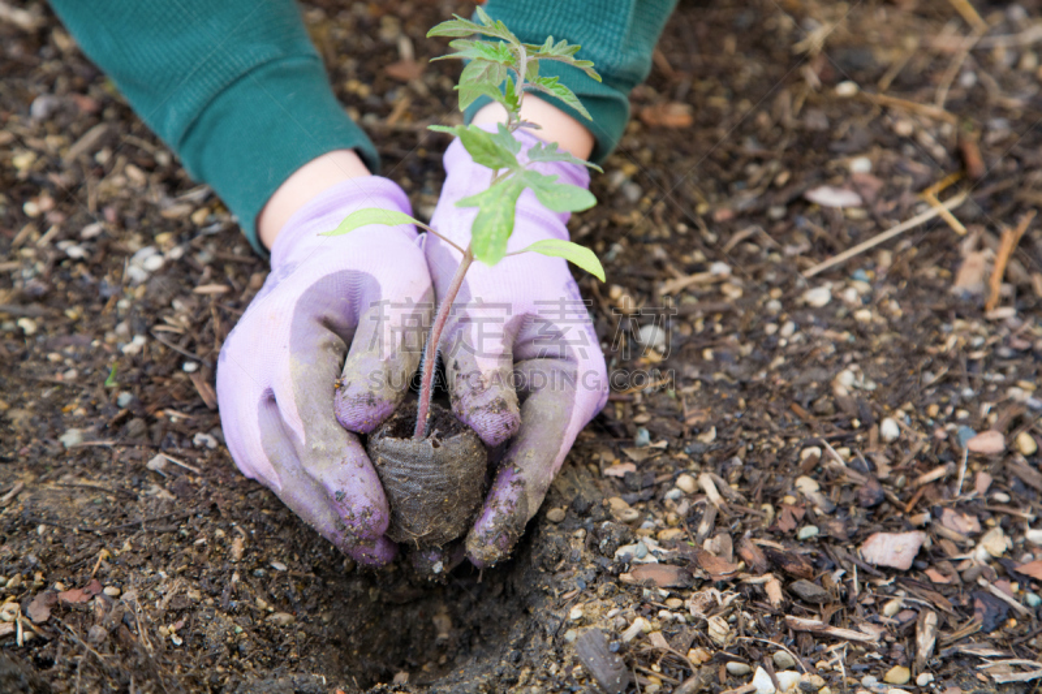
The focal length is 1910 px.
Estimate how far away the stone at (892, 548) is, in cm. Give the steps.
Opposite edges: (859, 549), (921, 546)
True size: about 2.6 cm
Size in the image = sqrt((921 - 859)^2 + (549 - 546)^2) = 62 px
Distance = focal length * true size / size in the image = 1910 * 2.6 / 62 = 80.1 cm
